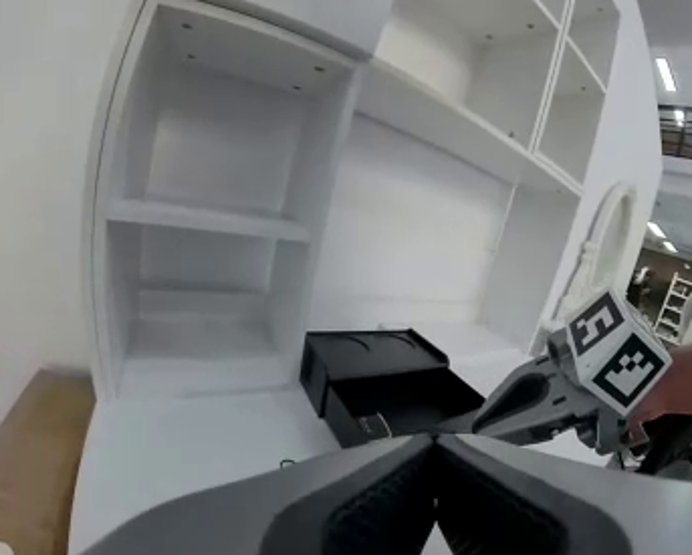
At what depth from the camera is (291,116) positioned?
1.888ft

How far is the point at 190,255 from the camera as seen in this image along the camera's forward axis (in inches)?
23.28

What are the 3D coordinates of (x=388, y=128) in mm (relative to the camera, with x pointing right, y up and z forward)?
(84, 343, 660)

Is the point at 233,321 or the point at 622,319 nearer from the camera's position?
the point at 622,319

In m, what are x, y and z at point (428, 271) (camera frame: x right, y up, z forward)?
(0.229, 0.018, 0.833)

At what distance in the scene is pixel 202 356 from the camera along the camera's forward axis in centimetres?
52.2

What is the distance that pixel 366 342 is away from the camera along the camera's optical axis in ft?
1.847

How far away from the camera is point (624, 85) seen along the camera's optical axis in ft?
3.154

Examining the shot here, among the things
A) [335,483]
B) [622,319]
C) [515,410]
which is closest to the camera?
[335,483]

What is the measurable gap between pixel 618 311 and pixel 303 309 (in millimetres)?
395

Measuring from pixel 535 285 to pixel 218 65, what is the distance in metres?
0.931

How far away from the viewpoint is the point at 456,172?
767mm

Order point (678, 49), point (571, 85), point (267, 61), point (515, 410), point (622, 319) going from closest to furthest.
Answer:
point (622, 319), point (515, 410), point (267, 61), point (571, 85), point (678, 49)

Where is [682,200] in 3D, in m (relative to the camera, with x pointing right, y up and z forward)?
(4.481, 1.166, 2.487)

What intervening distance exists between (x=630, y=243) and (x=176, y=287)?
2318mm

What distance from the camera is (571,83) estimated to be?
0.620 meters

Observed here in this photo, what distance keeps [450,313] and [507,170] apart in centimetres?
46.9

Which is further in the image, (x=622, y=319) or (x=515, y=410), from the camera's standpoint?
(x=515, y=410)

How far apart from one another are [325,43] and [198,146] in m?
0.312

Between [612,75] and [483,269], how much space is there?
732 mm

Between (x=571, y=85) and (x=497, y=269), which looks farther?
(x=497, y=269)

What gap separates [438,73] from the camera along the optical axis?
2.136 ft

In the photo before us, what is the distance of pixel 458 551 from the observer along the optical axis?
79 mm
